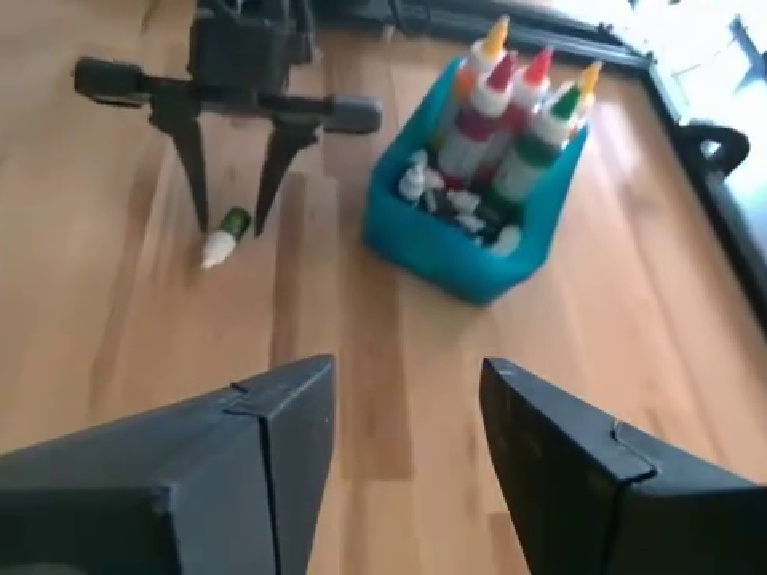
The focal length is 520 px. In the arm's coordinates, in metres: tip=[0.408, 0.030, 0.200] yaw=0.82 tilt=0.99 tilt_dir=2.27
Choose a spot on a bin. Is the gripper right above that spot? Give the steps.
Bin: pixel (460, 254)
Going straight down, the gripper lands at: (312, 546)
Offset right in the image: about 0.080 m
Offset up in the image: about 0.168 m
Image right, in the arm's axes = (cos(yaw), sin(yaw)) = (cos(0.82), sin(0.82)) = (0.682, 0.731)
Image up, in the arm's axes = (-sin(yaw), cos(yaw)) = (-0.731, 0.682)
Move = offset right * image right + offset up * image up = 0.080 * (0.682, 0.731) + 0.168 * (-0.731, 0.682) = (-0.068, 0.173) m
Target = tip + move = (0.408, 0.030) + (-0.068, 0.173) = (0.340, 0.203) m
Length of the move = sqrt((-0.068)^2 + 0.173^2) = 0.186 m
Lined up (within 0.02 m)? 0.186 >= 0.02, so no
